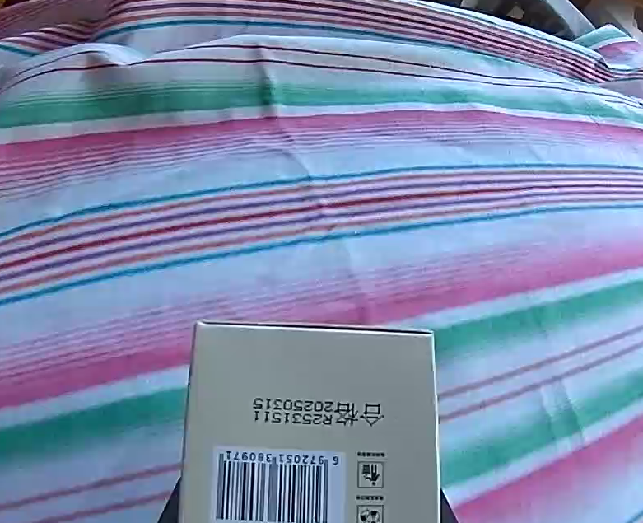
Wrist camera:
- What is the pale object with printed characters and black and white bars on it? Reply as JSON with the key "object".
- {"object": "box"}
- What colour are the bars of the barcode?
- The bars of the barcode are black.
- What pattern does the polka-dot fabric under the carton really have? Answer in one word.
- Striped
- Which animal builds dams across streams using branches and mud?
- Beavers build dams across streams using branches and mud.
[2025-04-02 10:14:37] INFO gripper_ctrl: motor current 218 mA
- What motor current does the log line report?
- 218 mA
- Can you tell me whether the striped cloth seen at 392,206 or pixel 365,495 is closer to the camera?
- It's pixel 365,495.
